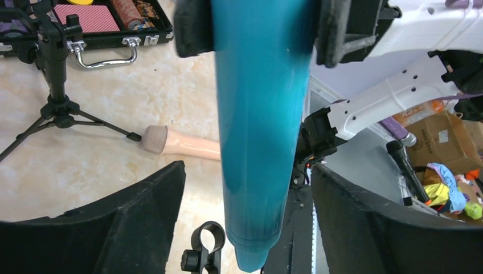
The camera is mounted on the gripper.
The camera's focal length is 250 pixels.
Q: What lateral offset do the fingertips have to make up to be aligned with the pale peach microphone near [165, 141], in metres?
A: Roughly 0.131 m to the left.
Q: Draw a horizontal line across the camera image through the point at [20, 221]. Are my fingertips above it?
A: Yes.
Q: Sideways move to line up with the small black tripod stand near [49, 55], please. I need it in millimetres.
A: It's 192 mm to the left.
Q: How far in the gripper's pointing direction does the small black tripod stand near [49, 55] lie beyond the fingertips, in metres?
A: Approx. 0.132 m.
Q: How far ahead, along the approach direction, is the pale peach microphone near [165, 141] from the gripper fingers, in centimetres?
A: 17.2 cm along the approach axis.
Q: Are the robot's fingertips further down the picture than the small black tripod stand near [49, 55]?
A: Yes.
